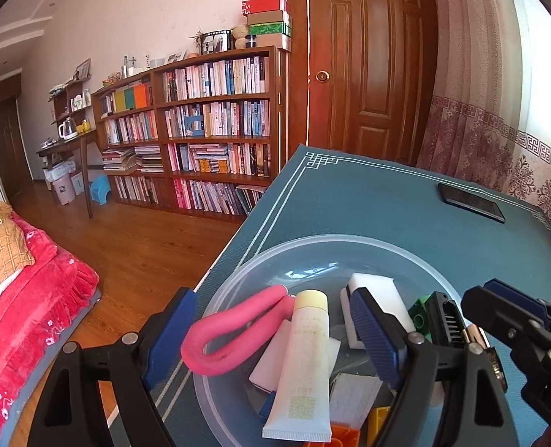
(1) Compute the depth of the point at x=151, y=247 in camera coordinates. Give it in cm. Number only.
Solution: 134.0
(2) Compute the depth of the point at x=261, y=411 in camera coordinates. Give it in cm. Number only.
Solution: 10.6
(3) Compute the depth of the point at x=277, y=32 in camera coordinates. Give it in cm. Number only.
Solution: 89.0
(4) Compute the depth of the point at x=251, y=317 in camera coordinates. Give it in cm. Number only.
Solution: 15.5
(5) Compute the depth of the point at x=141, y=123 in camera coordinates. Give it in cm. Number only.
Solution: 139.3
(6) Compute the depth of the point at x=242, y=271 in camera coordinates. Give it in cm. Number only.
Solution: 18.9
